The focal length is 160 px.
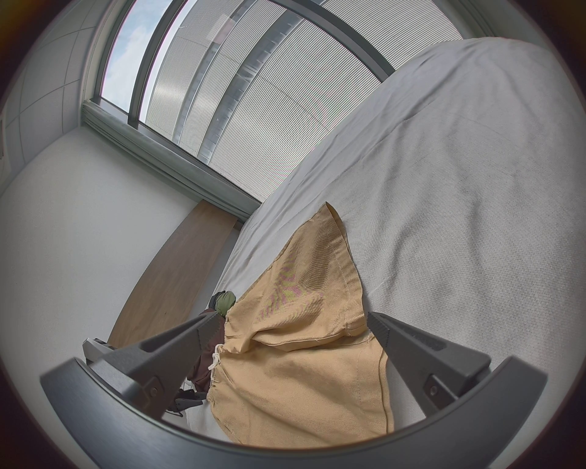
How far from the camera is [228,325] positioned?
1.323 ft

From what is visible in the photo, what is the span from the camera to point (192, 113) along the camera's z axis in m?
0.932

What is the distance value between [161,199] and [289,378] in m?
1.572

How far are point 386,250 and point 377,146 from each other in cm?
27.6

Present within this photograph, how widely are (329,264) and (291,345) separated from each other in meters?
0.126

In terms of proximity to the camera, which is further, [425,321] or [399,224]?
[399,224]

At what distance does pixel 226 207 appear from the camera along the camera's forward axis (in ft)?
4.467

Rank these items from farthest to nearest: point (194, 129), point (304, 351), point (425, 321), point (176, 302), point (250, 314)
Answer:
1. point (194, 129)
2. point (176, 302)
3. point (250, 314)
4. point (304, 351)
5. point (425, 321)

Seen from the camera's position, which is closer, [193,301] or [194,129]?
[193,301]

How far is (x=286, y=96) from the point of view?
0.834 metres

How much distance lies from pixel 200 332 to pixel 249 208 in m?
1.388

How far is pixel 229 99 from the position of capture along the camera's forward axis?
86.3cm

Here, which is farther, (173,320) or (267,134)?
(267,134)

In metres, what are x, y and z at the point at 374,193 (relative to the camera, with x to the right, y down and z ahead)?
(0.139, -0.070, 0.243)

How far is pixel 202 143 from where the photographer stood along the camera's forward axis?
1.105 meters

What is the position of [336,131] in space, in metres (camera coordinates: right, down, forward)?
(0.226, -0.530, 0.711)

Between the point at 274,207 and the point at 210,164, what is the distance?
87.9 cm

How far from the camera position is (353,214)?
0.869 ft

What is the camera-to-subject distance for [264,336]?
0.656 ft

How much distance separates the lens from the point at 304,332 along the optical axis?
0.178 m

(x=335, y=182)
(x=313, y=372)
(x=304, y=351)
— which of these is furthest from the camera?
(x=335, y=182)

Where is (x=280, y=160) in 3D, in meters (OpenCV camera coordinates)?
(-0.087, -0.578, 1.154)

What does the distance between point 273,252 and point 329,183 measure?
0.855ft
